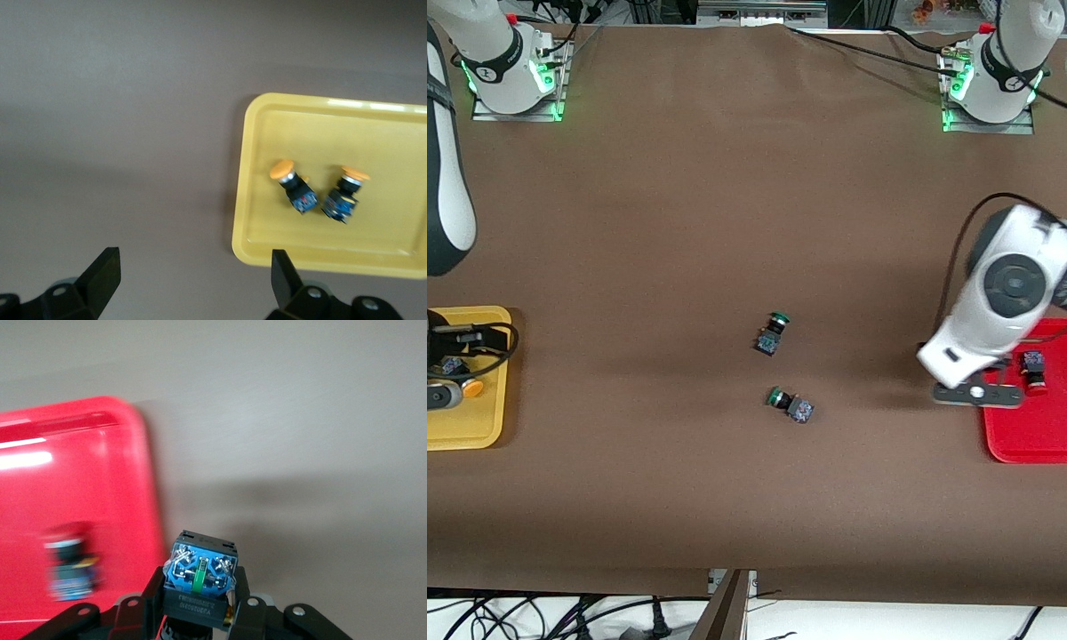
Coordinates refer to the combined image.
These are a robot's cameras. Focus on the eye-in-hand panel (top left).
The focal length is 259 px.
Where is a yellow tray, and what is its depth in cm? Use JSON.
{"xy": [261, 227], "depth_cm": 42.3}
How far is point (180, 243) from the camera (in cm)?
43.2
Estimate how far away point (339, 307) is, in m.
0.102
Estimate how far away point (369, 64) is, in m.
0.363
